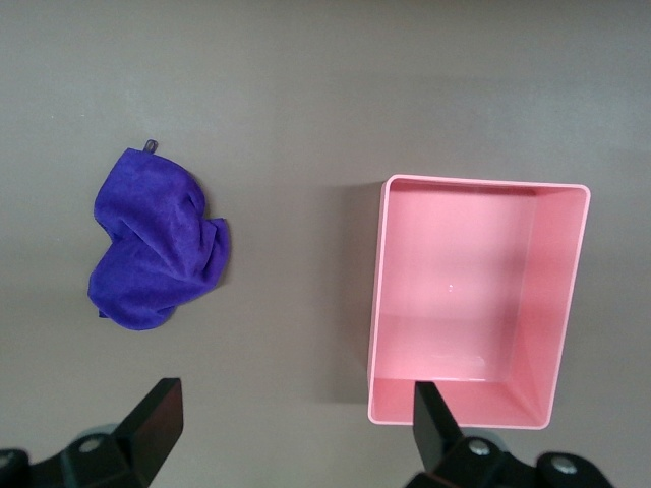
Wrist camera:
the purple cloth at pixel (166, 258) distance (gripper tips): 428 mm
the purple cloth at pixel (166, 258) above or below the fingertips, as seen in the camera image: above
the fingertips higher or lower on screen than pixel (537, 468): higher
